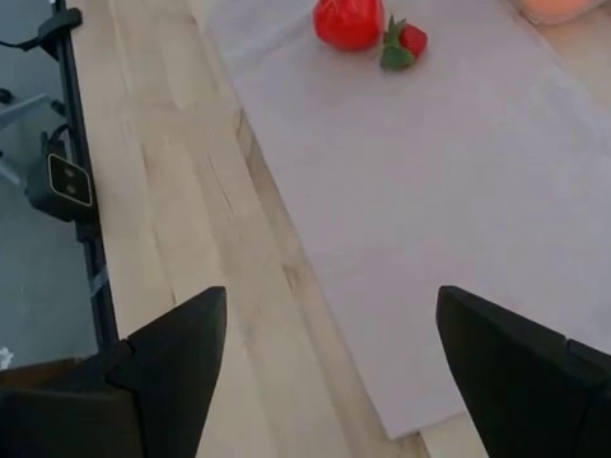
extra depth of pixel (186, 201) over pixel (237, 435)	77 millimeters
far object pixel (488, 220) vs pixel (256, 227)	Pixel (256, 227)
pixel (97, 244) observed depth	375 millimeters
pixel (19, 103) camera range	1828 millimeters
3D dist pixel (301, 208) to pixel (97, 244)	196 millimeters
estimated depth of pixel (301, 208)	328 millimeters
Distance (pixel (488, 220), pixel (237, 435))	229 millimeters
